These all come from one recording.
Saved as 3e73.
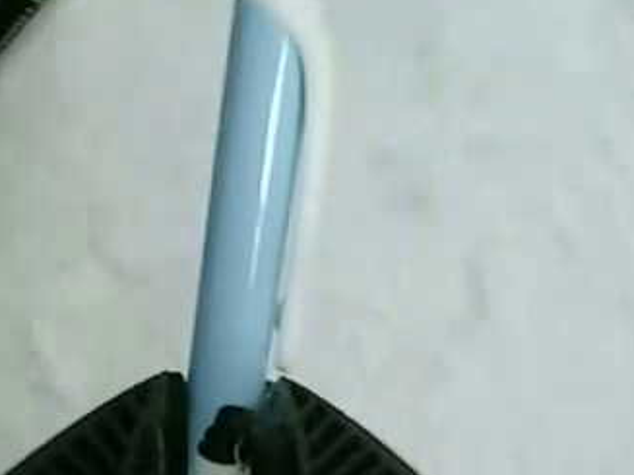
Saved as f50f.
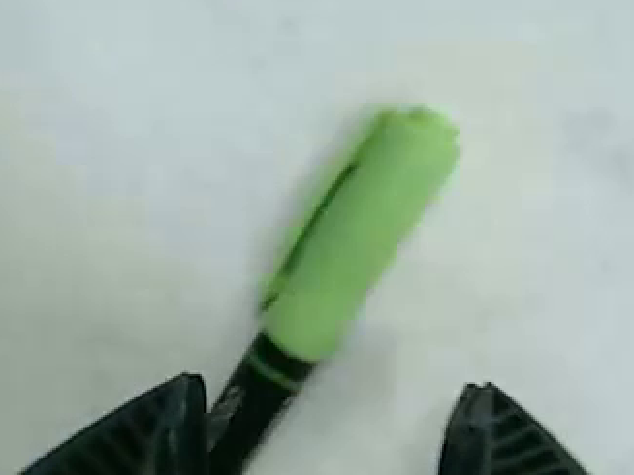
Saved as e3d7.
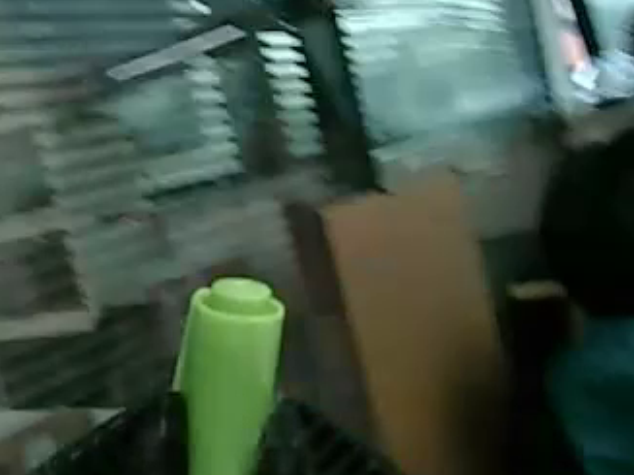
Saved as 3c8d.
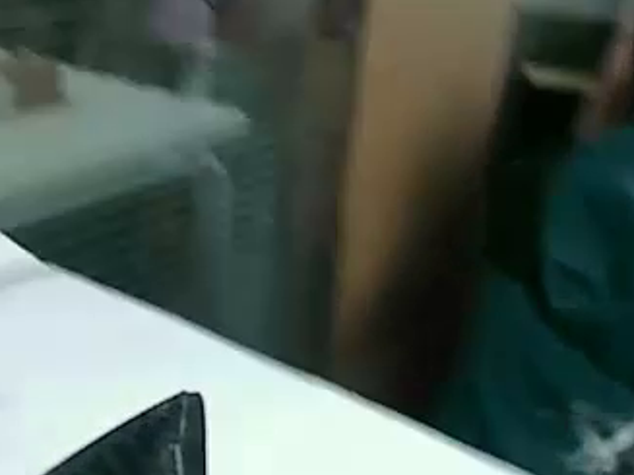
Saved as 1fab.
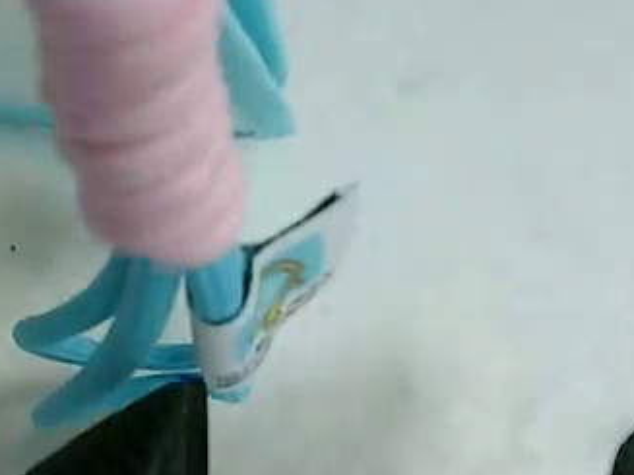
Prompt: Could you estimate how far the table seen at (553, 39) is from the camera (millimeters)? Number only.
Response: 269

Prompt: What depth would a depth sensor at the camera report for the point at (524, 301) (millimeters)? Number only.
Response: 213

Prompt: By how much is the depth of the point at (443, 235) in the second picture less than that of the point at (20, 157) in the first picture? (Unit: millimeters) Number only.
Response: 78

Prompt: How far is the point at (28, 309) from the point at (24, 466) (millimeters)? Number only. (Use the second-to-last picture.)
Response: 186

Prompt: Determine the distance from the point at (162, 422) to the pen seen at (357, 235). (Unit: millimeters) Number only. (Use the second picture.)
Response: 49

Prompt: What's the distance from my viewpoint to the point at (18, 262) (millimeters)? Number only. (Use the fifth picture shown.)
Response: 202

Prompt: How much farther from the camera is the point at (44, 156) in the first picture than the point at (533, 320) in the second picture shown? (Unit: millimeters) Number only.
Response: 78

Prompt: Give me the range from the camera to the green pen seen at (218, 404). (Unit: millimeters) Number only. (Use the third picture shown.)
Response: 127

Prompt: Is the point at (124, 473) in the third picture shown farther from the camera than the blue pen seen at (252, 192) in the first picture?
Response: No

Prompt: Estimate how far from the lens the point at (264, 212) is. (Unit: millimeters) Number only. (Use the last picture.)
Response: 219

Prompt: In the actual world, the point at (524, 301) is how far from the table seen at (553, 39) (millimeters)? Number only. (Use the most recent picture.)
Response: 95

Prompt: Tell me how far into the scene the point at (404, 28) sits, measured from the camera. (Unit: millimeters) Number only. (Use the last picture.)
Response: 266

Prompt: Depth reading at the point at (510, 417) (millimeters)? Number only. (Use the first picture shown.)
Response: 253

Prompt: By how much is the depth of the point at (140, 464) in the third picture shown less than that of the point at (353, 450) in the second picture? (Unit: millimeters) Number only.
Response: 52

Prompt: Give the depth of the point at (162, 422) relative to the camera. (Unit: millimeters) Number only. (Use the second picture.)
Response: 122

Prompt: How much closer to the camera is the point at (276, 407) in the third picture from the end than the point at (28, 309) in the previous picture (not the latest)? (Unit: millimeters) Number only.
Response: 502

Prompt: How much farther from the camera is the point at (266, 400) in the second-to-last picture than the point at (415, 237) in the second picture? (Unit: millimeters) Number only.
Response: 396

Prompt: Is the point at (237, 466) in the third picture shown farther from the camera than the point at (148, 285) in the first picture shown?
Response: No

